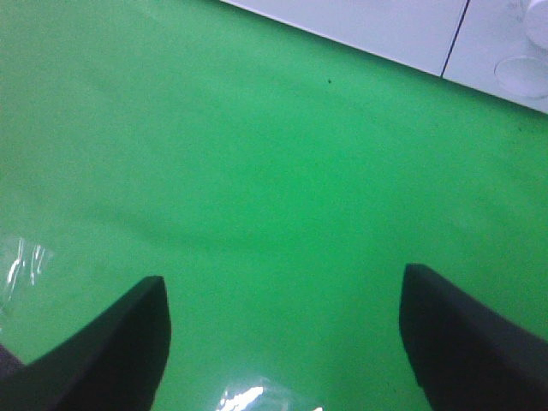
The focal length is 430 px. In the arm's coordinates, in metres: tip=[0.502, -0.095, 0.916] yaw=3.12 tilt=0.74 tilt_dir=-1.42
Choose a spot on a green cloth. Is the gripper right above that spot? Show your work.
Green cloth: pixel (204, 145)
Where the gripper would land: (307, 328)
Offset right in the image: about -0.071 m
Offset up in the image: about 0.127 m
Image right, in the arm's axes = (cos(yaw), sin(yaw)) = (cos(3.12), sin(3.12)) = (-1.000, 0.022)
Image up, in the arm's axes = (-sin(yaw), cos(yaw)) = (-0.022, -1.000)
Move = offset right * image right + offset up * image up = -0.071 * (-1.000, 0.022) + 0.127 * (-0.022, -1.000) = (0.068, -0.129) m
Goal = tip + move = (0.502, -0.095) + (0.068, -0.129) = (0.570, -0.224) m
Length of the move = sqrt(0.068^2 + (-0.129)^2) = 0.146 m
Lined up (within 0.02 m)? 0.146 >= 0.02, so no
